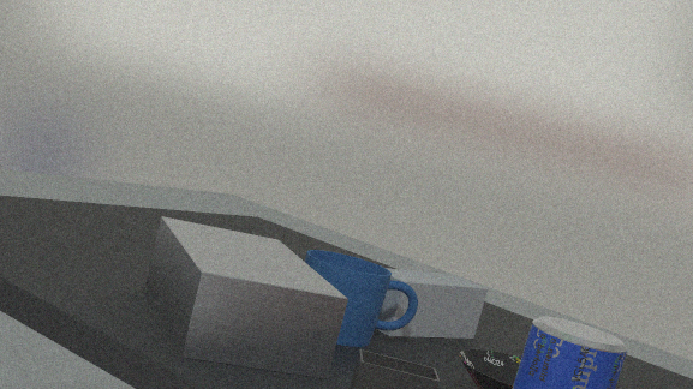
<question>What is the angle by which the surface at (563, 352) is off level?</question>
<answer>about 90°</answer>
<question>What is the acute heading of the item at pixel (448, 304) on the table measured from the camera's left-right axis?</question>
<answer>about 43°</answer>
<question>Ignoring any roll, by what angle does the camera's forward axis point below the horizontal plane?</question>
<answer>about 5°</answer>
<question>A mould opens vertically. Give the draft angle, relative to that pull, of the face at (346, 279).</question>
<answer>about 1°</answer>
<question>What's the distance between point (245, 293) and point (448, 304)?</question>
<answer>about 377 millimetres</answer>
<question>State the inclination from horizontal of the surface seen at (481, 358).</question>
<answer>about 45°</answer>
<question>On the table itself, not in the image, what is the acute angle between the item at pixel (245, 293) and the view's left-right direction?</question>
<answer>about 71°</answer>
